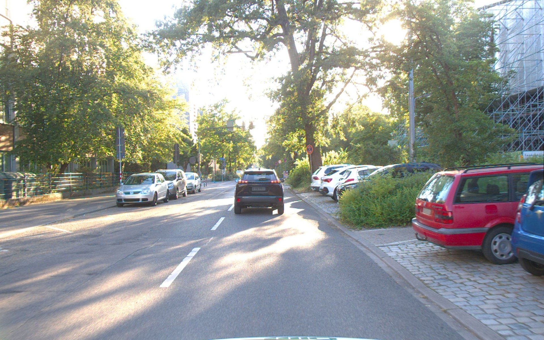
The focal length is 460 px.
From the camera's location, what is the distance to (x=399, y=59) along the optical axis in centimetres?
1805

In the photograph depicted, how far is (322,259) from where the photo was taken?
7.89 m

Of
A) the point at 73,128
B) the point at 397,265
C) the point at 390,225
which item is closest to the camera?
the point at 397,265

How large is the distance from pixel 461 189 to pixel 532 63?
37582 mm

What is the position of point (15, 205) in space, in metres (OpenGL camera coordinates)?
(-11.60, -1.63, -20.32)

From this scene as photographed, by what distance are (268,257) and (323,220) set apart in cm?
640

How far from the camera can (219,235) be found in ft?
35.7

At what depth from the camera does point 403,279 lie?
682cm

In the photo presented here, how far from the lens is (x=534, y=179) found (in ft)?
20.4

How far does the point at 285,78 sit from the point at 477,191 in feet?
60.5

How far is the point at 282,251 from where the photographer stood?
340 inches

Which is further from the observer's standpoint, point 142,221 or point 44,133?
point 44,133

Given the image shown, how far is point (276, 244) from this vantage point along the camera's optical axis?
9639mm

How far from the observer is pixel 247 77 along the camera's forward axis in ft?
105

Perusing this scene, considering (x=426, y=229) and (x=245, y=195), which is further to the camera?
(x=245, y=195)

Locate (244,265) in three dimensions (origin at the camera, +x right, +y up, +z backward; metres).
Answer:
(-0.52, -1.51, -7.40)

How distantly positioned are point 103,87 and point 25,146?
6.51 m

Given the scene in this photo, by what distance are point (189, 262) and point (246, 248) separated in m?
1.58

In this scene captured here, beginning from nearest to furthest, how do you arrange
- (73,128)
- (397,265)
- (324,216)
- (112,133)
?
(397,265), (324,216), (112,133), (73,128)

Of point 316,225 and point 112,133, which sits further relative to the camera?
point 112,133

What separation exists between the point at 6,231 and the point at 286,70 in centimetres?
1628

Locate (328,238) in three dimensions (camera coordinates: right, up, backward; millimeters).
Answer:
(1186, -1549, -10465)

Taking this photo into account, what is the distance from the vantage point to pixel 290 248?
29.6 feet
